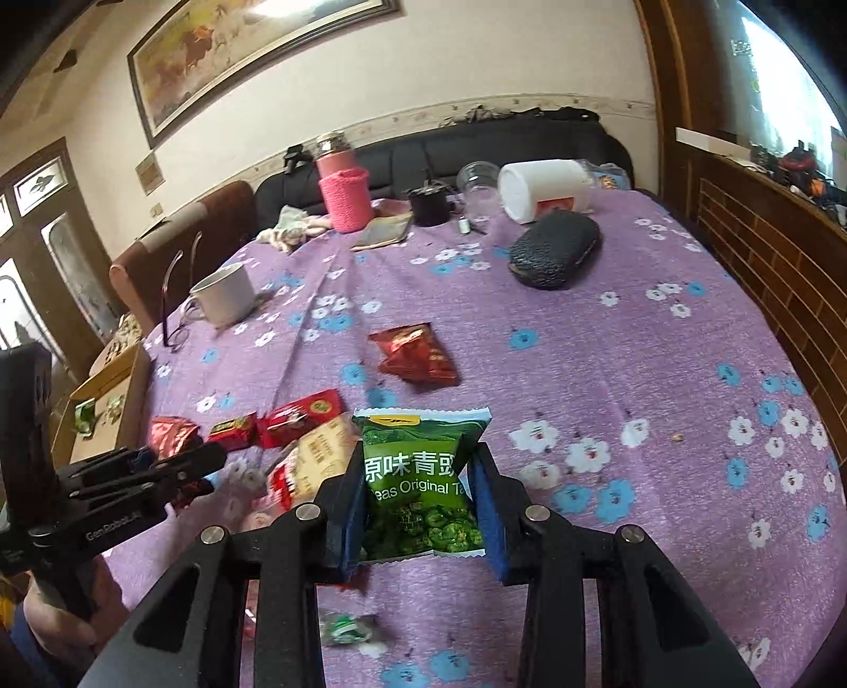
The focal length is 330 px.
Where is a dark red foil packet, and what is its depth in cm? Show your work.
Pixel: (416, 356)
Edges: (378, 369), (444, 351)
Span in pixels = sqrt((444 - 378)^2 + (369 - 351)^2) = 68 px
Physical span: about 4.9 cm
Distance from the camera = focal length * physical span / span in pixels = 330 * 4.9 / 68 = 23.8 cm
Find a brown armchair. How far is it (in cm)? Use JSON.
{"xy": [225, 216], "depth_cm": 143.1}
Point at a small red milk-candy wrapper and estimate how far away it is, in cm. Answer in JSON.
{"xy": [286, 424], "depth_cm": 21.9}
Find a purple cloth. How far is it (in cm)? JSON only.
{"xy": [642, 395], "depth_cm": 18.0}
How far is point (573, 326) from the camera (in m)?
0.240
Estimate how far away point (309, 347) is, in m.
0.300
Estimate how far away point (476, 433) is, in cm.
11.2
